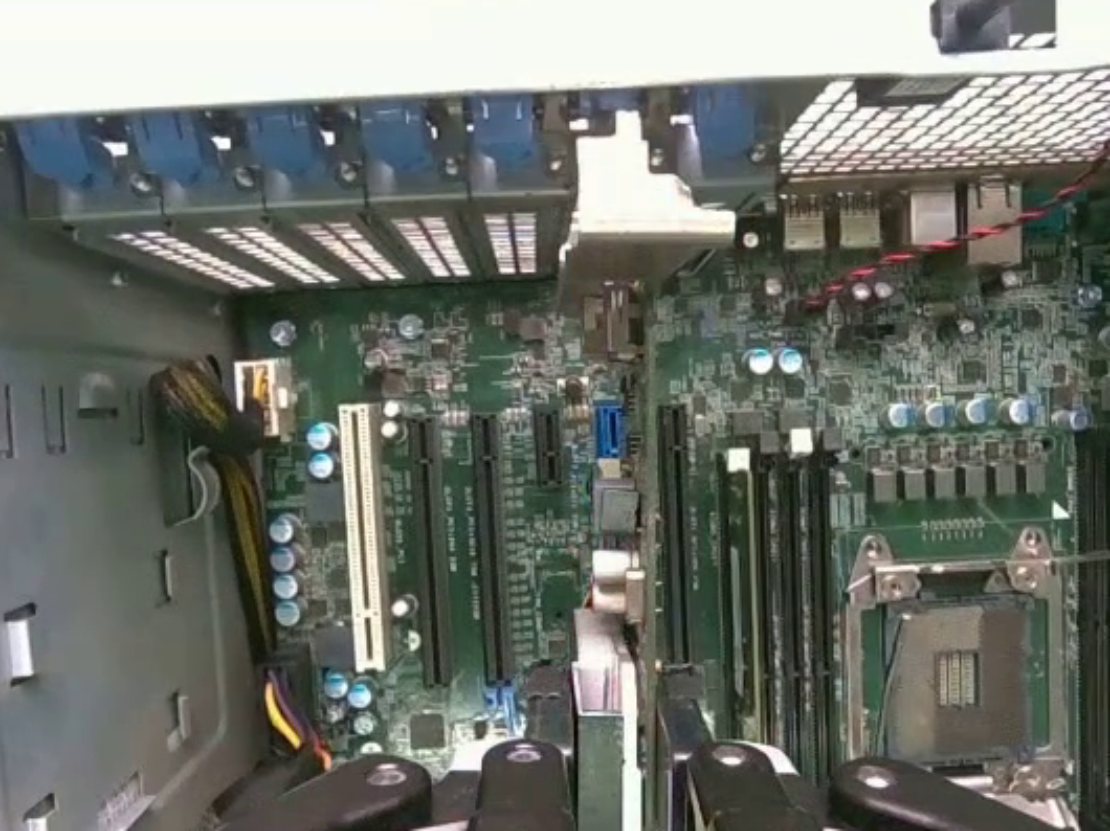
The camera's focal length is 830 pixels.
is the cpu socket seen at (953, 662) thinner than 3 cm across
No
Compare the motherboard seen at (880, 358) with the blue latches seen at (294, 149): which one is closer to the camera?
The blue latches
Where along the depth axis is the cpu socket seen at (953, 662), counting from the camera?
Around 28.0 cm
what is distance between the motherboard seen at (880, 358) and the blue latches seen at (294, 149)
Around 20.1 cm
